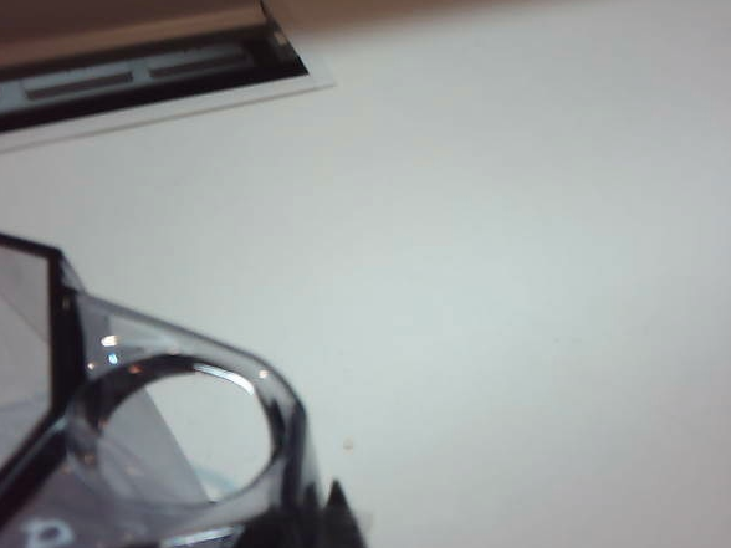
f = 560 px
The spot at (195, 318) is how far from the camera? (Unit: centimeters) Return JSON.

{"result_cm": 23.1}

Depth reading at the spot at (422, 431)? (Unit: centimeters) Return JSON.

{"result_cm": 20.8}

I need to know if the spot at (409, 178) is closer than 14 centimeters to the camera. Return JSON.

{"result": false}

